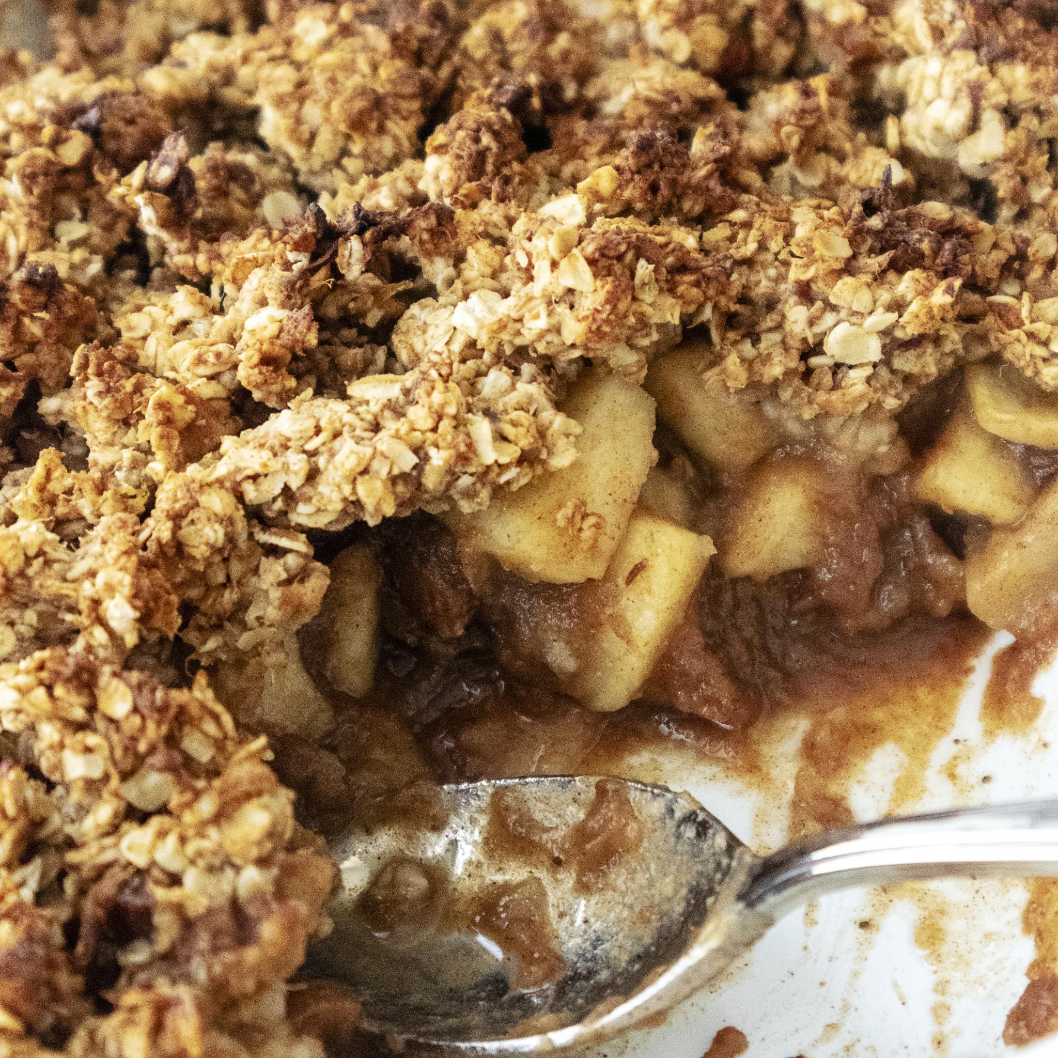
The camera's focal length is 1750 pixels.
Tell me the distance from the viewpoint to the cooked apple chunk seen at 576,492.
Roughly 203 millimeters
